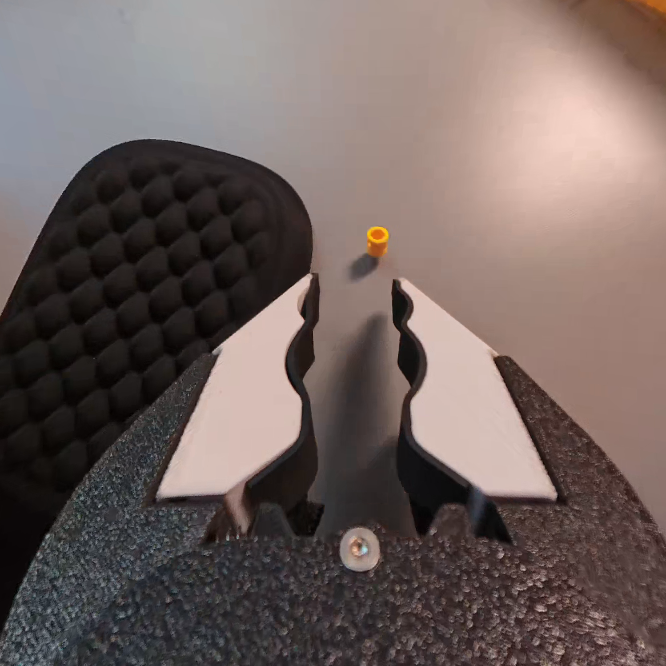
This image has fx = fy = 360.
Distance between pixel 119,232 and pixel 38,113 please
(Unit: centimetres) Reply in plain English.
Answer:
The distance is about 10.8 centimetres.
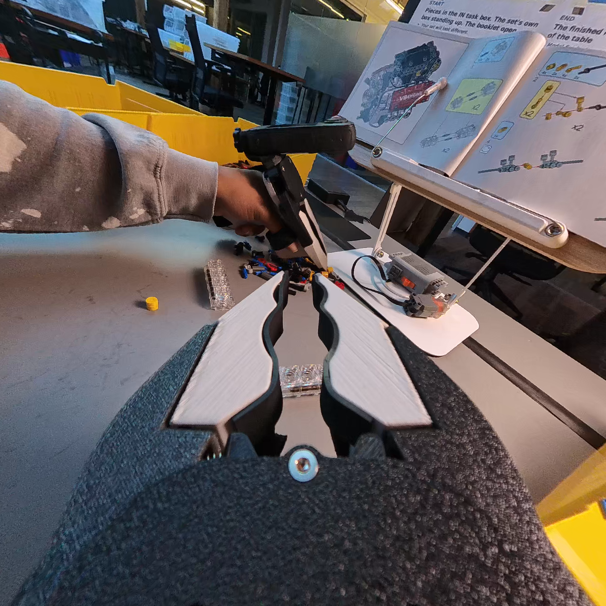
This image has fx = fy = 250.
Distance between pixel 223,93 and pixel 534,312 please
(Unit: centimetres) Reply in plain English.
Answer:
The distance is about 381.7 centimetres.
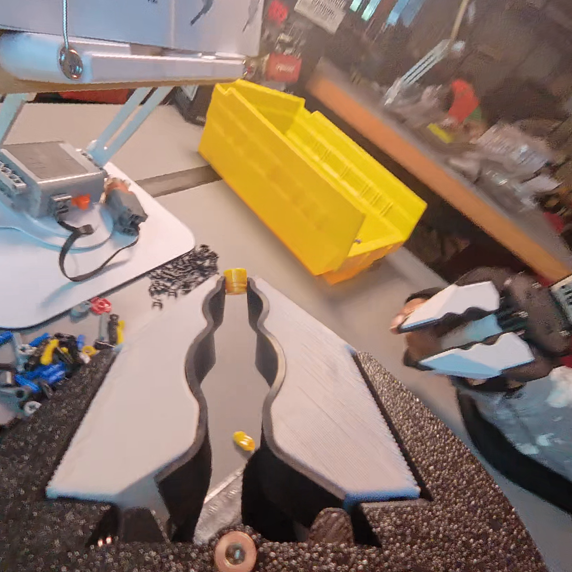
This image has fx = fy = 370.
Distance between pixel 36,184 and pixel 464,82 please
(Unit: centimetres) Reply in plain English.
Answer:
The distance is about 465.0 centimetres.
